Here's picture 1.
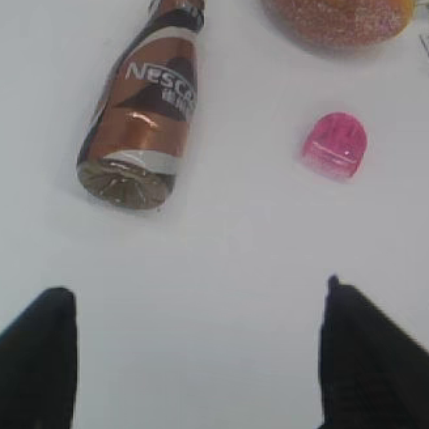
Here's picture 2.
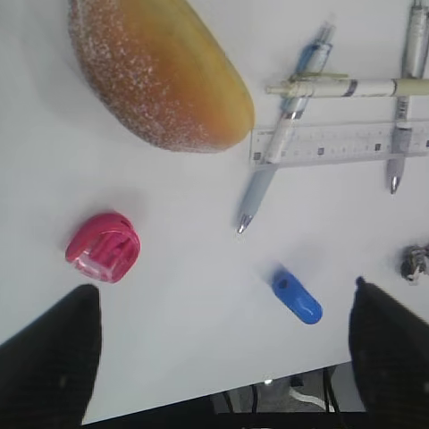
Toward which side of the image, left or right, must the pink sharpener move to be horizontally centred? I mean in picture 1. left
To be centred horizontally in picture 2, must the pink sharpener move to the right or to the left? right
